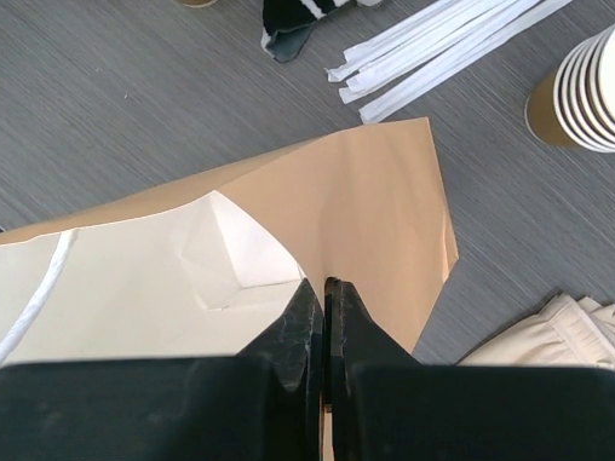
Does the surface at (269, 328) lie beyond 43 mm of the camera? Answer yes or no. yes
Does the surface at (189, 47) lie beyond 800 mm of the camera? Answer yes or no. no
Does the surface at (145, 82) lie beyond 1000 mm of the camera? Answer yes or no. no
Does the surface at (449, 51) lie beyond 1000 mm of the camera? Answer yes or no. no
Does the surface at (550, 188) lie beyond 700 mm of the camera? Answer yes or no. no
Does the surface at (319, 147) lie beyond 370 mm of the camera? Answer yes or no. no
